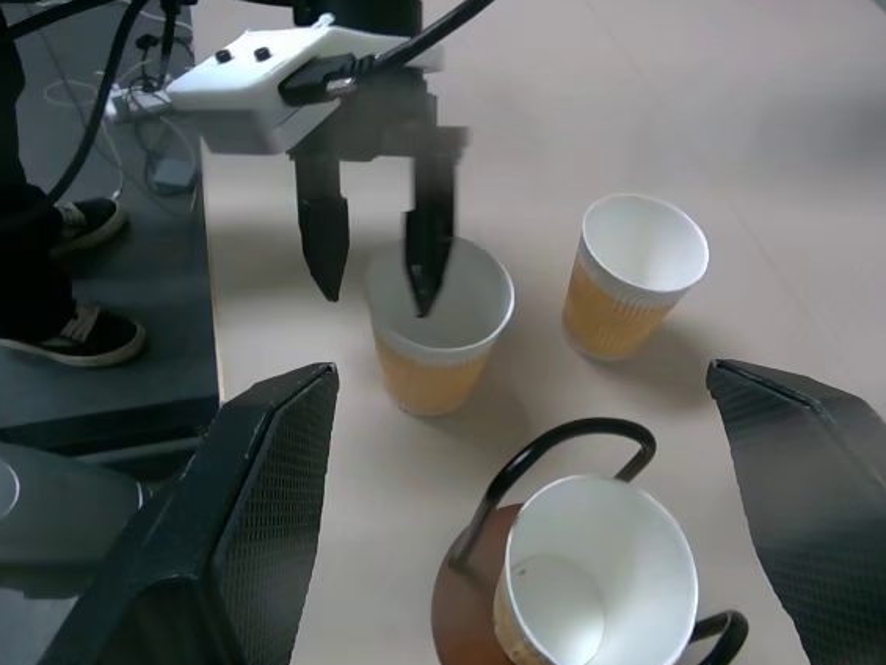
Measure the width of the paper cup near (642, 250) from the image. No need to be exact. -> Roughly 0.06 m.
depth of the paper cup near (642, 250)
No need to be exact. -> Roughly 0.38 m from the viewpoint.
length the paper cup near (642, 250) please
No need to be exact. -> About 0.10 m, I think.
